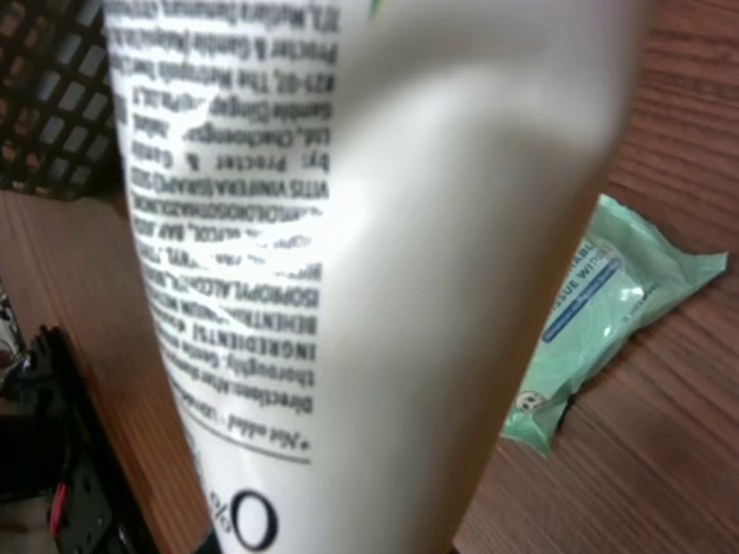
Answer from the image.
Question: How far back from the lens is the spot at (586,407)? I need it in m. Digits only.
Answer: 0.273

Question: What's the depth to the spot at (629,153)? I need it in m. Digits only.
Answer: 0.288

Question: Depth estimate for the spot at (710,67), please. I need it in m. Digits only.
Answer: 0.276

